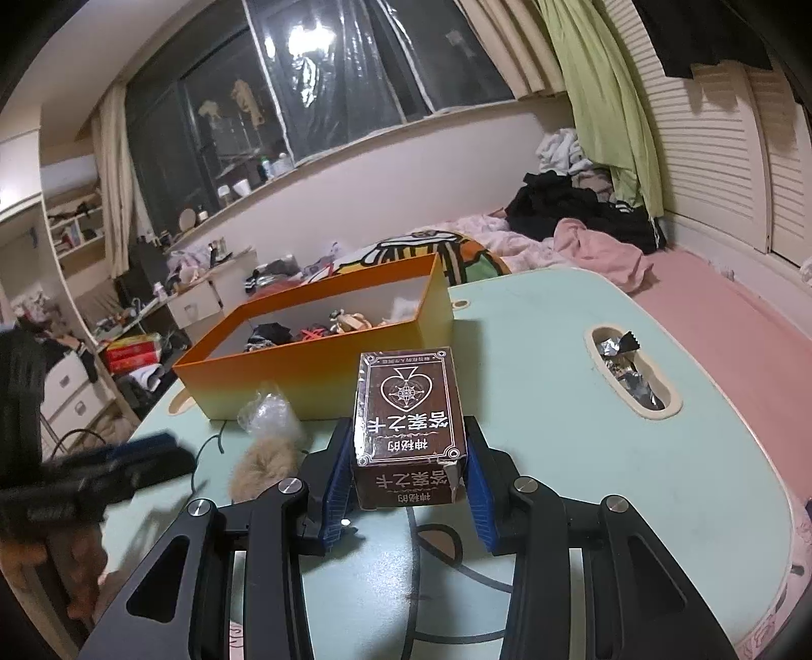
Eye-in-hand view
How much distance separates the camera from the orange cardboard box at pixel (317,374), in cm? 19 cm
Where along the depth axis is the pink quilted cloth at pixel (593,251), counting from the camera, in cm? 62 cm
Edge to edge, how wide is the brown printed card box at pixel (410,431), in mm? 37 mm
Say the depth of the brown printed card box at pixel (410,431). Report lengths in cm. 10 cm
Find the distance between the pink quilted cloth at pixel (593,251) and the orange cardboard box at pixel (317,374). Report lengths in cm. 71 cm
